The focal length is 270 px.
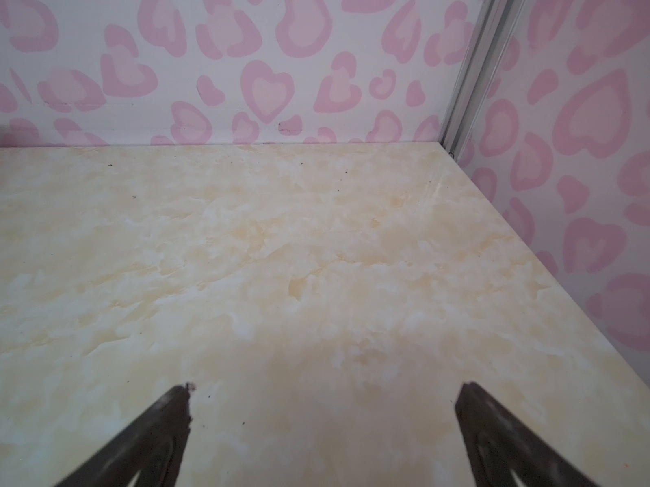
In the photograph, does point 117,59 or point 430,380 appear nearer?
point 430,380

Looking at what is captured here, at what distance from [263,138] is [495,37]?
1.125ft

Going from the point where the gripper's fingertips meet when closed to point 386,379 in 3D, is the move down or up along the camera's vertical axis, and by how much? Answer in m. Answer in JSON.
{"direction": "down", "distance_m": 0.036}

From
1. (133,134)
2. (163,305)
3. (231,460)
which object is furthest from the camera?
(133,134)

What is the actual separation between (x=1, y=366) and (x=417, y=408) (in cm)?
27.2

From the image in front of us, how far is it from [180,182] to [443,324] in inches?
12.28

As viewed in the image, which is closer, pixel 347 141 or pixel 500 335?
pixel 500 335

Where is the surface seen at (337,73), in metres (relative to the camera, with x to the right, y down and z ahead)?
(0.018, -0.224, 0.385)

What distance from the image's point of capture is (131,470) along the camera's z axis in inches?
2.57

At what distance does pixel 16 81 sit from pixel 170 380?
42.6 cm

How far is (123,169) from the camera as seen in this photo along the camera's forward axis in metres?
0.332

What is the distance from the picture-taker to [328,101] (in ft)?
1.336

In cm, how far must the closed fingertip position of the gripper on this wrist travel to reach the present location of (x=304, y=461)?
8.8

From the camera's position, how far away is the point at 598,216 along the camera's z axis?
273 mm

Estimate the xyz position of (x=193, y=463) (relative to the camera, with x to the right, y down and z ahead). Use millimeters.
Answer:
(-72, 114, 149)

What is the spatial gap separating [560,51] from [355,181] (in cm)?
25.5

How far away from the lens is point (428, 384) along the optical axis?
0.609ft

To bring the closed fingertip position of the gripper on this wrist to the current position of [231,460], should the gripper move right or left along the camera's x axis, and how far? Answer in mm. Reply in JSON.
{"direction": "left", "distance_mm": 51}

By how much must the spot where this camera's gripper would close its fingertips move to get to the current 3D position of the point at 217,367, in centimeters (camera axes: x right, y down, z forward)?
(-7.1, 2.8, 9.0)

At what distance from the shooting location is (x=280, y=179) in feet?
1.108

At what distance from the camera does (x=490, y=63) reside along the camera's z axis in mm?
377

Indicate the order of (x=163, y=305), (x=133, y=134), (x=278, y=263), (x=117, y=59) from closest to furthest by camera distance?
(x=163, y=305) < (x=278, y=263) < (x=117, y=59) < (x=133, y=134)

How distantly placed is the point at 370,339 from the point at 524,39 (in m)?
0.394

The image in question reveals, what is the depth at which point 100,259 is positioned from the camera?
0.783 ft

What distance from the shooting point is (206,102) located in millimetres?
385

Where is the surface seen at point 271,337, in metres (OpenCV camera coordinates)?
(-0.039, 0.065, 0.201)

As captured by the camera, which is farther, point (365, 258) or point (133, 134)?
point (133, 134)
